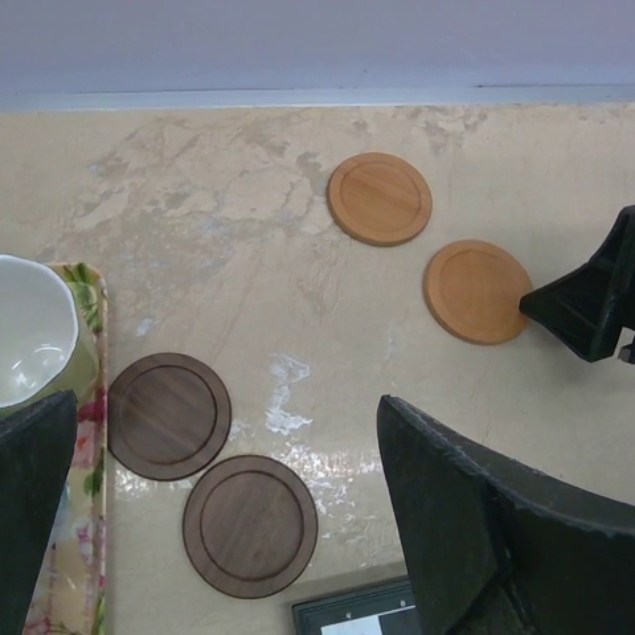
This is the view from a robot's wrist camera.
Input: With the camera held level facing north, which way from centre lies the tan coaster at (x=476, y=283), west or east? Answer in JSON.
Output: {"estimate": "east"}
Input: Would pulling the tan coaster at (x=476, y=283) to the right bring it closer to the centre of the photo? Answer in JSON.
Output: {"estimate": "no"}
